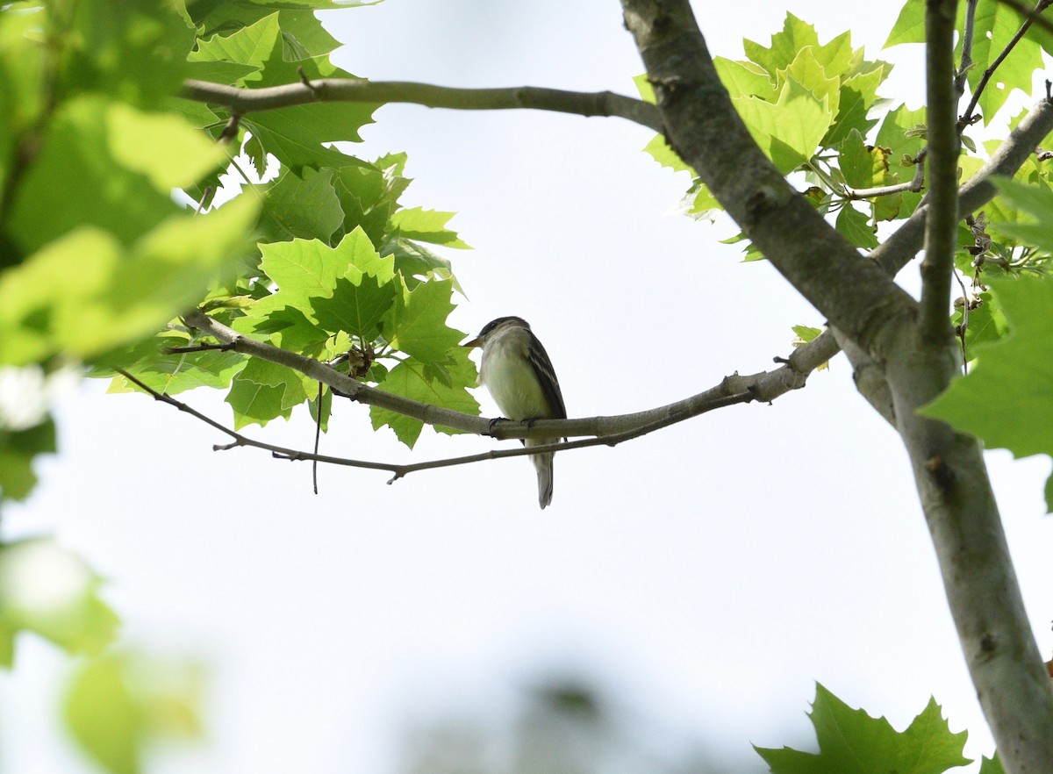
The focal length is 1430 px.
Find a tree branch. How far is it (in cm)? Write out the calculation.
Position in the image: (521, 431)
Edges: (211, 347), (795, 389)
Apparent span = sqrt((795 - 211)**2 + (389 - 347)**2) = 586 px
Actual span ~ 45.1 cm
Depth = focal length * actual span / apparent span = 1430 * 45.1 / 586 = 110.1 cm
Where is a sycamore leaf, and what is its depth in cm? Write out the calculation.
Position in the image: (306, 119)
Edges: (268, 58), (339, 165)
Apparent span = sqrt((339 - 268)**2 + (165 - 58)**2) = 128 px
Actual span ~ 10.6 cm
Depth = focal length * actual span / apparent span = 1430 * 10.6 / 128 = 118.4 cm
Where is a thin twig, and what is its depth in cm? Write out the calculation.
Position in the image: (427, 463)
Edges: (122, 374), (748, 400)
Apparent span = sqrt((748 - 122)**2 + (400 - 374)**2) = 627 px
Actual span ~ 47.2 cm
Depth = focal length * actual span / apparent span = 1430 * 47.2 / 627 = 107.6 cm
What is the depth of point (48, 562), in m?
0.547
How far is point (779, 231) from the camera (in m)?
0.765
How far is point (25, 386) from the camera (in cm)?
55.6
